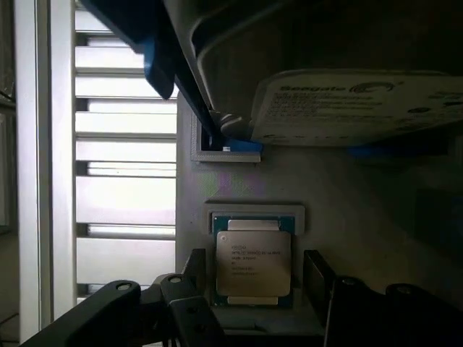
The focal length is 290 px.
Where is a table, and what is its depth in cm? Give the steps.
Location: (123, 194)
Edge pixels: (18, 170), (175, 168)
Apparent size = sqrt((175 - 18)^2 + (170 - 168)^2) = 157 px
Actual size ≈ 9.9 cm
Distance from the camera = focal length * actual size / apparent size = 290 * 9.9 / 157 = 18.3 cm
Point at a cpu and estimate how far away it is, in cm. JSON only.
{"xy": [252, 262], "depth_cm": 15.9}
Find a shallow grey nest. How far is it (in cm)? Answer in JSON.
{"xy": [252, 210], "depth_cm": 16.1}
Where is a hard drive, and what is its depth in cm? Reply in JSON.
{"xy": [354, 101], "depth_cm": 6.7}
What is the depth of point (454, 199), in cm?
14.0
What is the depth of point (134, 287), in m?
0.098
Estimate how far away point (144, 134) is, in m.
0.178
